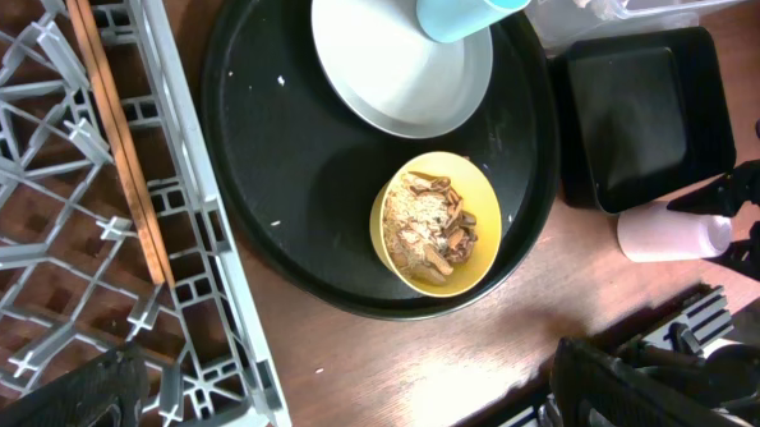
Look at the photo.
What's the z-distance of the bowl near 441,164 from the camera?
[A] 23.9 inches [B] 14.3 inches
B
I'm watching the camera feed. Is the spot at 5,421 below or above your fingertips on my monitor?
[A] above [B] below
B
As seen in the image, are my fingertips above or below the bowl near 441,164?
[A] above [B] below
B
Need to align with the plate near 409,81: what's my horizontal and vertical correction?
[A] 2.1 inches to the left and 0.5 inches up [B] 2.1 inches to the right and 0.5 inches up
B
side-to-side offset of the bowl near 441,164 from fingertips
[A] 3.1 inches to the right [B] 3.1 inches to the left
A
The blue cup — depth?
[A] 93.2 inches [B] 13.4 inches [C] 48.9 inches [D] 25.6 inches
B
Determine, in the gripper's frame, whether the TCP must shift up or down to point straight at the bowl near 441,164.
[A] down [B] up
A
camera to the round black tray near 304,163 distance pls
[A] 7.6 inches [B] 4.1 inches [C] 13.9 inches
C
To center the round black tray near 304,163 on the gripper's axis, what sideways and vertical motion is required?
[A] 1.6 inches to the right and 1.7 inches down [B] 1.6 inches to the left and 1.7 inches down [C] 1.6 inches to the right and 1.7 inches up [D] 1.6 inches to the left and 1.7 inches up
B
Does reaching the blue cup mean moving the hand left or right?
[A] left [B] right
B
